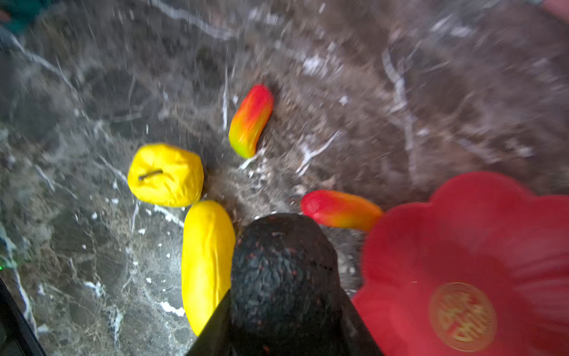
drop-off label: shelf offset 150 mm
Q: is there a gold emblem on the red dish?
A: Yes, there's a round gold emblem on it.
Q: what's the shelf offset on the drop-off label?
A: The shelf offset is 150 mm.
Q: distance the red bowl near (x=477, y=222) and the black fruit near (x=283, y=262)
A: approximately 23 centimetres
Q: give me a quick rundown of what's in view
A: Several small fruit- or vegetable-like items, yellow and red-yellow, lie on a dark veined surface. A dark, shiny rounded object is in front at the bottom, and a red flower-shaped dish with a gold emblem is on the right.
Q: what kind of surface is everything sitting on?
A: A dark grey-brown marble-look surface with white veins.
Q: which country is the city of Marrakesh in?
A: Morocco
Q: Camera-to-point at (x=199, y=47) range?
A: approximately 29 centimetres
